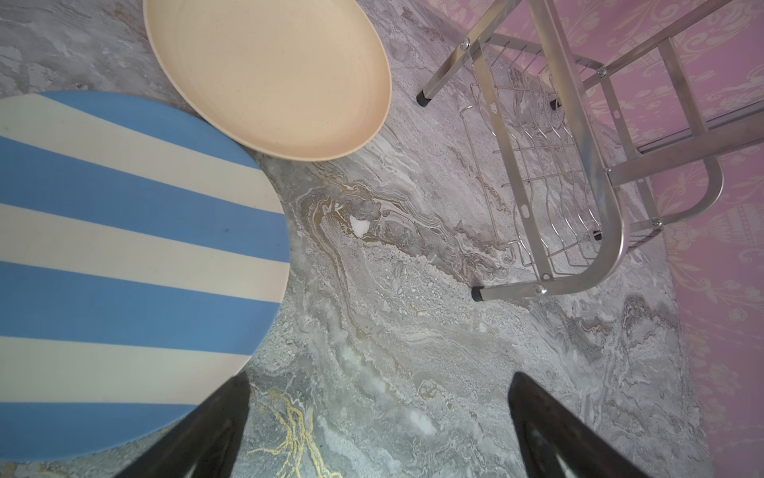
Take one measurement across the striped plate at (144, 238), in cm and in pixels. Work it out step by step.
Actual size ≈ 20.0 cm
Edge pixels: (144, 99), (144, 434)
Apparent size = 434 - 99 = 335 px
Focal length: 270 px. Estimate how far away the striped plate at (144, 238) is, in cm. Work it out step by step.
Distance = focal length · actual size / apparent size = 270 · 20.0 / 335 = 16.1 cm
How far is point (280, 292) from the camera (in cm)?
20.3
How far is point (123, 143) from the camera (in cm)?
18.2
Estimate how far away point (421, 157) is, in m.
0.313
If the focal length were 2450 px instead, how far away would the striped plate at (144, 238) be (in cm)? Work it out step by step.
Distance = focal length · actual size / apparent size = 2450 · 20.0 / 335 = 146.3 cm
